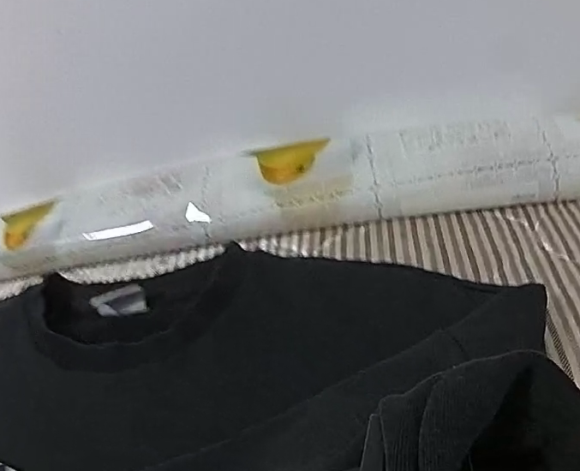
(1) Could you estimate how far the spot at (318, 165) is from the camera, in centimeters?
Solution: 38.3 cm
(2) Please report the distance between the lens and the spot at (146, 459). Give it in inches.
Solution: 9.4 in
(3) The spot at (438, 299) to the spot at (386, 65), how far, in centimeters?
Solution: 20.1 cm
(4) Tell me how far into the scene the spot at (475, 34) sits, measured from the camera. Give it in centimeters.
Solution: 36.9 cm
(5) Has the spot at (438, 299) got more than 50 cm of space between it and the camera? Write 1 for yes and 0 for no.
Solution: 0
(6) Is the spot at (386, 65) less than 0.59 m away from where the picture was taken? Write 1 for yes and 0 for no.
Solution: 1
